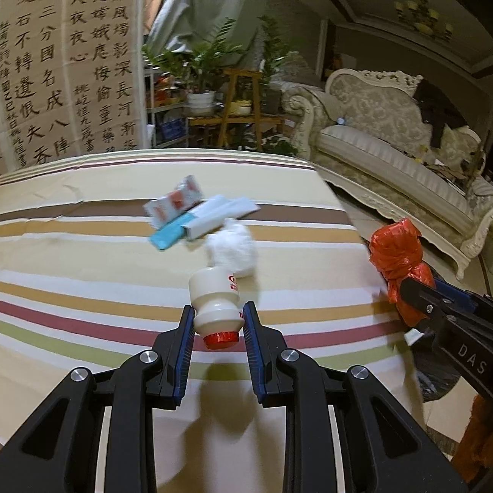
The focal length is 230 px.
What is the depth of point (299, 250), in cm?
21.5
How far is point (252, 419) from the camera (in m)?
0.113
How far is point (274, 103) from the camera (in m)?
1.122
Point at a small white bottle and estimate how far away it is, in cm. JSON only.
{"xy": [214, 291], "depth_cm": 11.2}
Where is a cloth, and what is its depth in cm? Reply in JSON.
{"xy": [47, 278], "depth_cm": 17.6}
